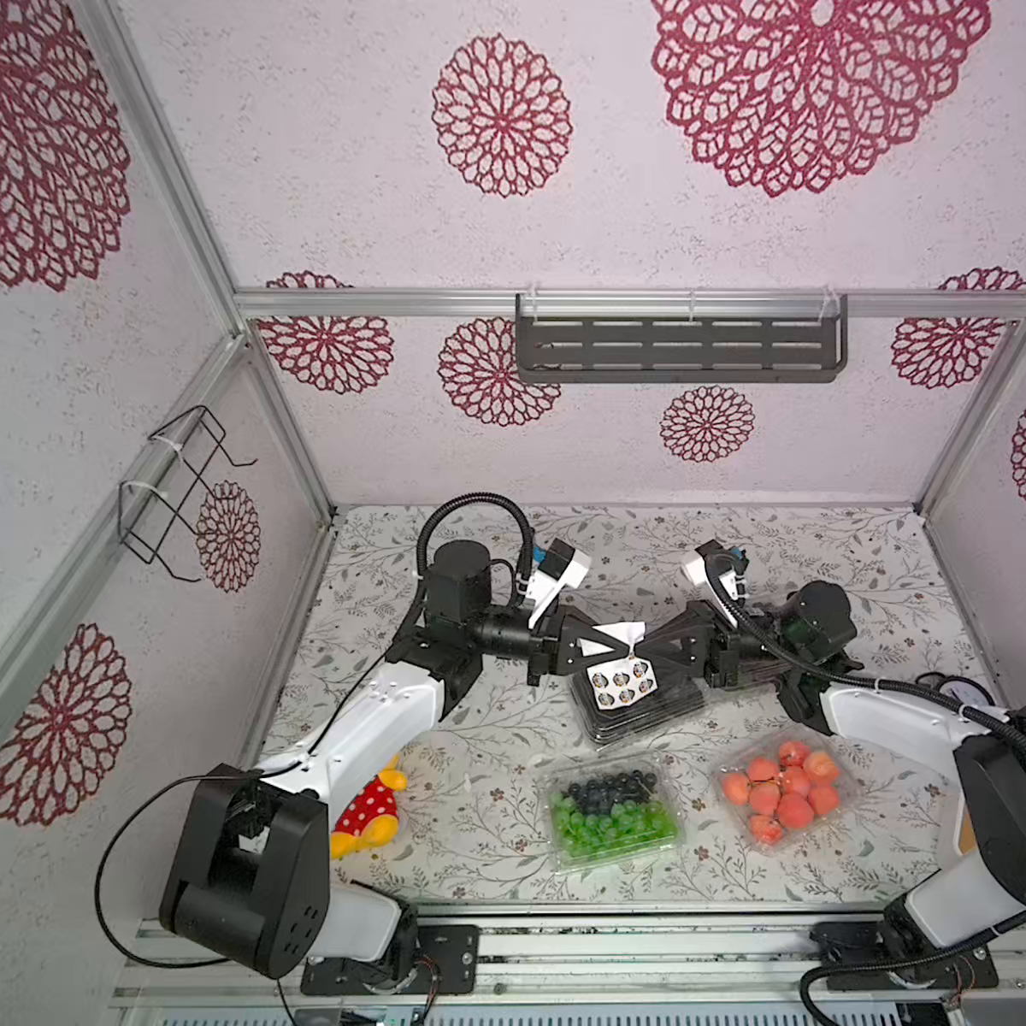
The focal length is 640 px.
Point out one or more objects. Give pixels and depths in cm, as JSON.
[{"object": "green grape blueberry clamshell box", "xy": [606, 813], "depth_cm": 82.4}]
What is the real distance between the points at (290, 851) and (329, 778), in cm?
5.8
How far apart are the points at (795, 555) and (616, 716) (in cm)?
50.3
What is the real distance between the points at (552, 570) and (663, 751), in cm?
41.1
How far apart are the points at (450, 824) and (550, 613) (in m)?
0.375
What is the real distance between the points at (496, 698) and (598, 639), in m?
0.357
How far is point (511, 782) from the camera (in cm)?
89.7
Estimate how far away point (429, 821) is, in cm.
86.3
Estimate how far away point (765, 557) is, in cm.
116.5
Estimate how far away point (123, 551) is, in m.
0.703
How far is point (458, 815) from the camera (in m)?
0.866
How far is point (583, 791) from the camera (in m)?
0.851
